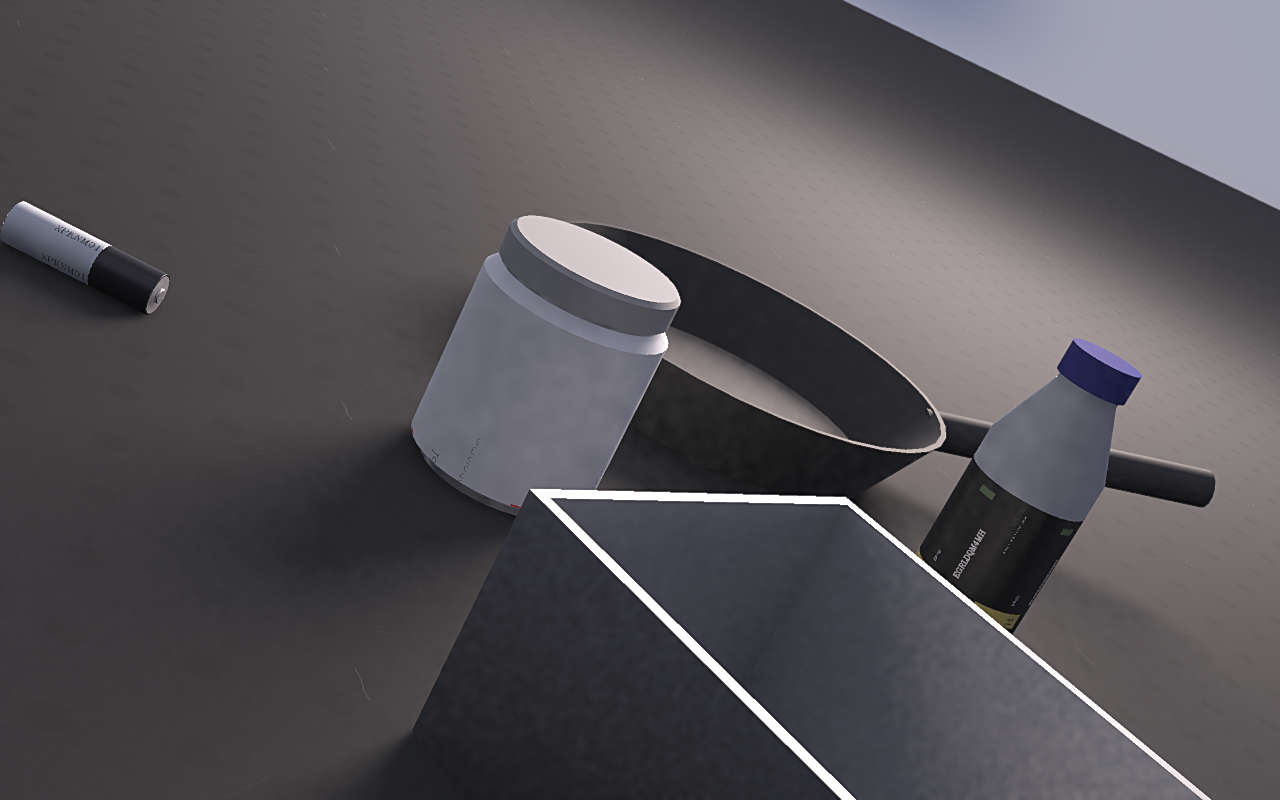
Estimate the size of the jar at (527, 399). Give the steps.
Real size ≈ 11.7 cm
Edge pixels: (477, 500), (608, 240)
Size in pixels = √((608 - 477)² + (500 - 240)²) = 291 px
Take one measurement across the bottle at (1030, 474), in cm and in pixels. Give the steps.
Real size ≈ 4.9 cm
Edge pixels: (981, 444), (1089, 510)
Size in pixels = √((1089 - 981)² + (510 - 444)²) = 127 px
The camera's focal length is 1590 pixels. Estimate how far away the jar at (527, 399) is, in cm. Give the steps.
Distance = focal length × real size / size in pixels = 1590 × 11.7 / 291 = 63.9 cm
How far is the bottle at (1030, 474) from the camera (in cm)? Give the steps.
Distance = focal length × real size / size in pixels = 1590 × 4.9 / 127 = 61.3 cm
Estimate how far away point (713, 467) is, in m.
0.77
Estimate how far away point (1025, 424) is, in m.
0.63
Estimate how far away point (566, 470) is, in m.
0.61
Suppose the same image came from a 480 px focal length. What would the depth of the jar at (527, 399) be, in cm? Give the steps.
Distance = focal length × real size / size in pixels = 480 × 11.7 / 291 = 19.3 cm
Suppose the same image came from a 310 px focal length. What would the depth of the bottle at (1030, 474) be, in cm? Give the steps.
Distance = focal length × real size / size in pixels = 310 × 4.9 / 127 = 12.0 cm
